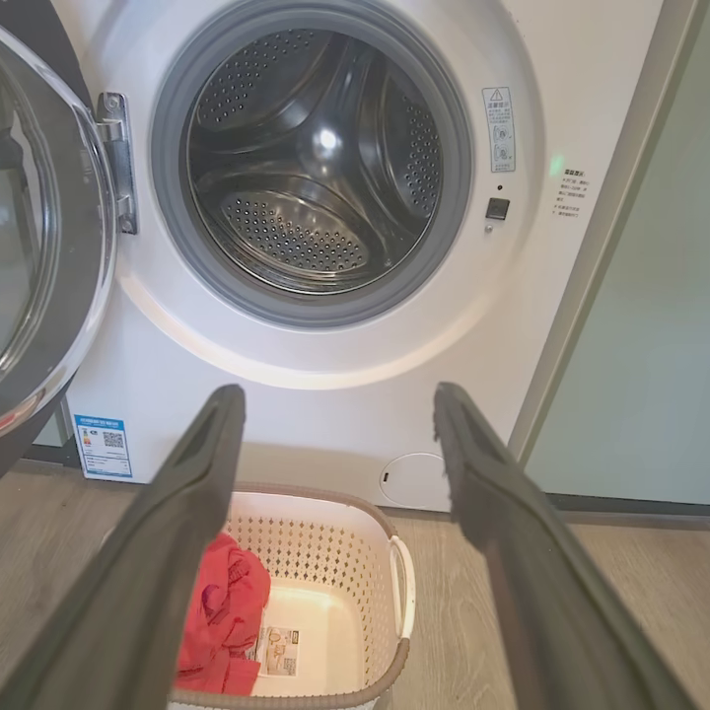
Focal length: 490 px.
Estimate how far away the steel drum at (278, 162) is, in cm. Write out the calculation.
Actual size ≈ 26.0 cm
Endpoints: (189, 162), (440, 162)
Size in pixels = 440 - 189 = 251 px
Distance from the camera = focal length · actual size / size in pixels = 490 · 26.0 / 251 = 50.8 cm
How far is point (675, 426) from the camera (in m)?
0.67
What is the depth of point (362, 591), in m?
0.59
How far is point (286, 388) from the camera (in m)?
0.62
